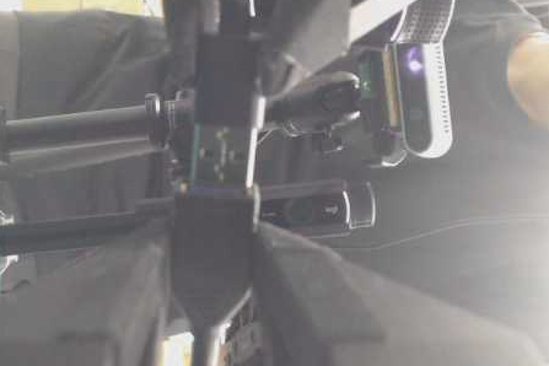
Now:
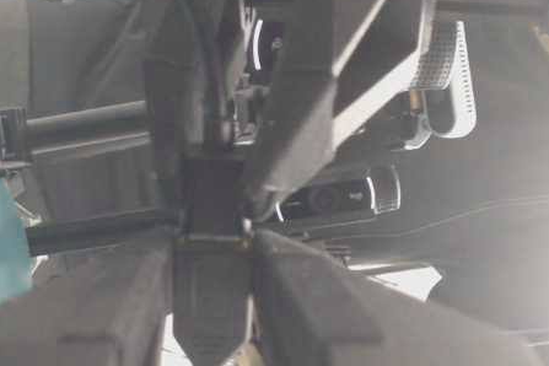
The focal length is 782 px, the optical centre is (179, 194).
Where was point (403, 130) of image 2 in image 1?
[380, 148]
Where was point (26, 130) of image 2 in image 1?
[5, 130]
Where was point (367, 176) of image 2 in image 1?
[344, 190]
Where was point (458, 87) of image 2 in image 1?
[435, 109]
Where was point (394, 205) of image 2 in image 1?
[369, 221]
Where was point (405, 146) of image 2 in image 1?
[383, 163]
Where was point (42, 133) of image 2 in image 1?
[21, 134]
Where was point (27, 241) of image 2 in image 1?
out of view
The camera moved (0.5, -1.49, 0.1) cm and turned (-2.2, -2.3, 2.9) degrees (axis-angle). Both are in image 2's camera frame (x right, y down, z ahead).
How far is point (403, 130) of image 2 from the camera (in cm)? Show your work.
In image 1: (380, 148)
Lens distortion: small
With the camera's turn undone = (380, 148) rotated by (2.2, 2.3, -2.9) degrees = (411, 106)
Disparity in y = 106 - 130 = -24 px
Pixels from centre = 106 - 194 = -88 px
Depth = (focal length * move down - pixels from centre * move ahead) / disparity = (782 * (-1.49) - (-88) * 0.1) / (-24) = (-1165.18 - (-8.8)) / (-24) = -1156.38 / (-24) = 48.2 cm
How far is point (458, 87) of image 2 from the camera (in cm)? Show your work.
In image 1: (435, 109)
Lens distortion: small
With the camera's turn undone = (435, 109) rotated by (2.2, 2.3, -2.9) degrees = (466, 63)
Disparity in y = 63 - 87 = -24 px
Pixels from centre = 63 - 194 = -131 px
Depth = (focal length * move down - pixels from centre * move ahead) / disparity = (782 * (-1.49) - (-131) * 0.1) / (-24) = (-1165.18 - (-13.1)) / (-24) = -1152.08 / (-24) = 48.0 cm
